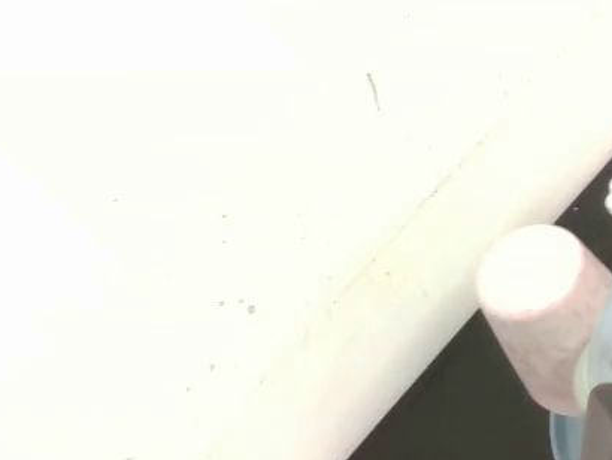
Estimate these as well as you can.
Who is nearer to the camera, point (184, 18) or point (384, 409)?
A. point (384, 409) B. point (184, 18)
B

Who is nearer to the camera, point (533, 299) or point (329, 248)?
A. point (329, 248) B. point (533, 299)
B

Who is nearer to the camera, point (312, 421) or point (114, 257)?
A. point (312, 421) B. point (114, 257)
B

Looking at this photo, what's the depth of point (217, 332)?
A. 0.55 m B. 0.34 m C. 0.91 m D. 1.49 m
A

